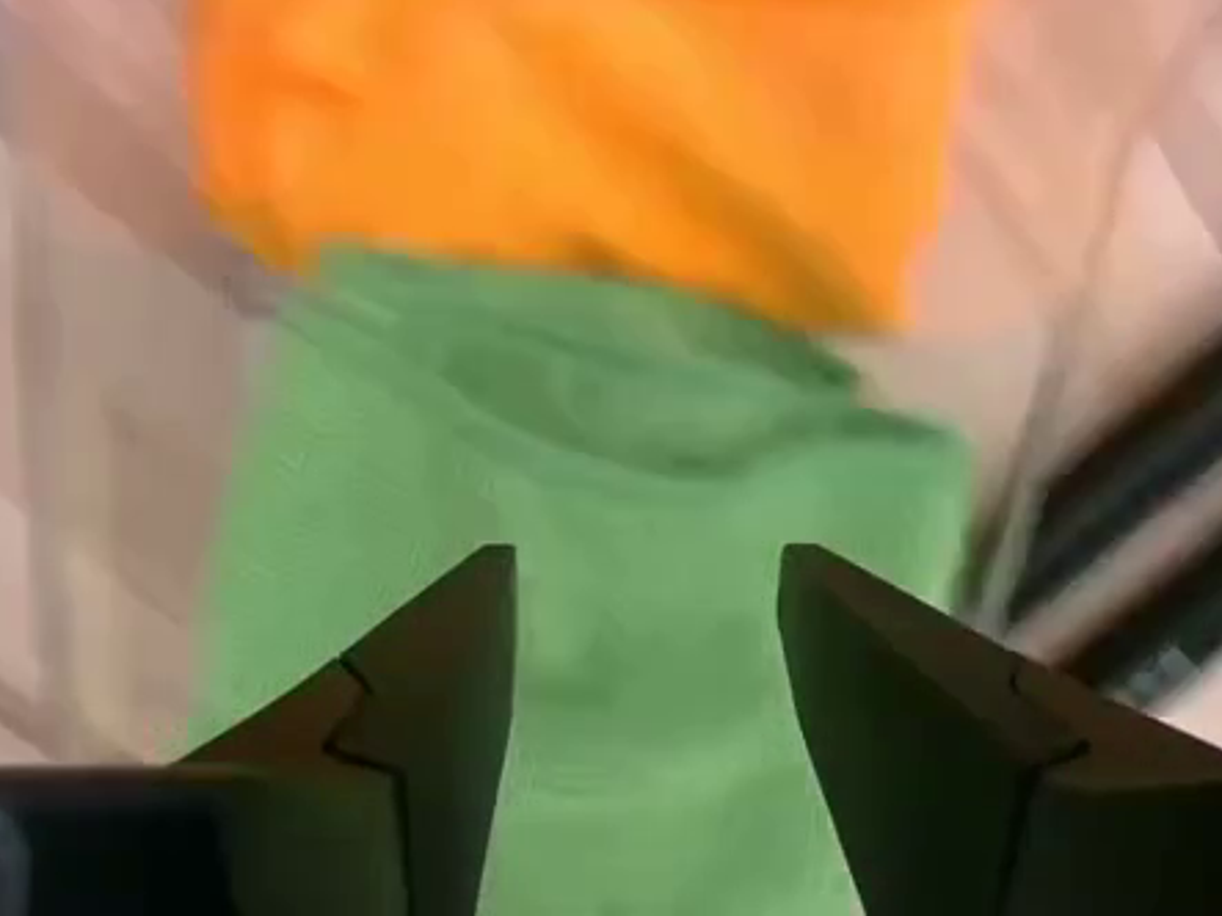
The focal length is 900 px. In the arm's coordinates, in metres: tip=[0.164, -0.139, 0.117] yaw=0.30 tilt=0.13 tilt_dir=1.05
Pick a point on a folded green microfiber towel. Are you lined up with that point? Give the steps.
Folded green microfiber towel: at (586, 555)
Spot straight below the gripper: (574, 363)
Offset right in the image ≈ 0.002 m
Offset up in the image ≈ -0.050 m
Image right, in the arm's axes = (cos(yaw), sin(yaw)) = (cos(0.30), sin(0.30)) = (0.955, 0.296)
Image up, in the arm's axes = (-sin(yaw), cos(yaw)) = (-0.296, 0.955)
Move = offset right × image right + offset up × image up = 0.002 × (0.955, 0.296) + (-0.050) × (-0.296, 0.955) = (0.017, -0.047) m
New position = tip + move = (0.164, -0.139) + (0.017, -0.047) = (0.181, -0.186) m
Length of the move = √(0.017² + (-0.047)²) = 0.050 m
Lined up (within 0.02 m)? 0.050 ≥ 0.02, so no
